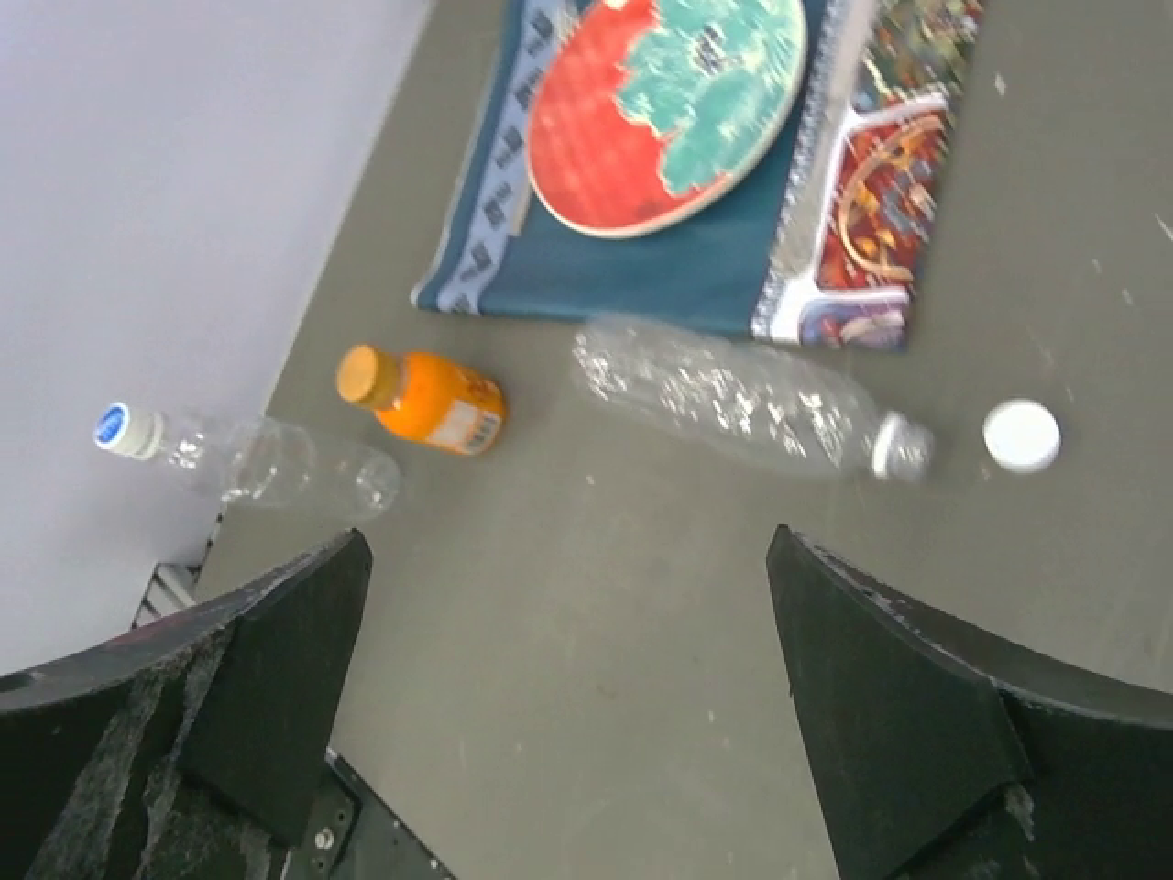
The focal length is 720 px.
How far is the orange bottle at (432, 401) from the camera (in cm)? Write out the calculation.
True span ≈ 12.4 cm
Opposite edges: (341, 362), (499, 430)
Span in pixels = √((499 − 341)² + (430 − 362)²) = 172 px
Depth = focal length × true span ÷ span in pixels = 720 × 12.4 ÷ 172 = 51.9 cm
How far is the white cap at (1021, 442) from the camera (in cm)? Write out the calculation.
True span ≈ 3.5 cm
Opposite edges: (1021, 400), (1021, 472)
Span in pixels = 472 − 400 = 72 px
Depth = focal length × true span ÷ span in pixels = 720 × 3.5 ÷ 72 = 35.0 cm
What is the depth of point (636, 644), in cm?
44.9
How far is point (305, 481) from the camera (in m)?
0.524
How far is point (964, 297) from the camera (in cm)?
38.4
